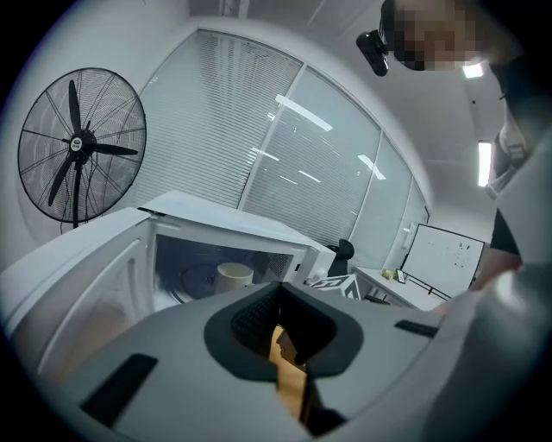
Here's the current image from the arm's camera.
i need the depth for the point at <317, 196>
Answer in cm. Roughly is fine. 101
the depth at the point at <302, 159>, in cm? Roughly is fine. 91
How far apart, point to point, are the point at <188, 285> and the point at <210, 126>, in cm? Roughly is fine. 90
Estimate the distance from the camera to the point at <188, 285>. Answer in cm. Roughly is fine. 28
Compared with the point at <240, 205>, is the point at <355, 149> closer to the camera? No.
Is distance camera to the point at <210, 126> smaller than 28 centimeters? No.
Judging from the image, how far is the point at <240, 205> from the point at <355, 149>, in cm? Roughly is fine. 116
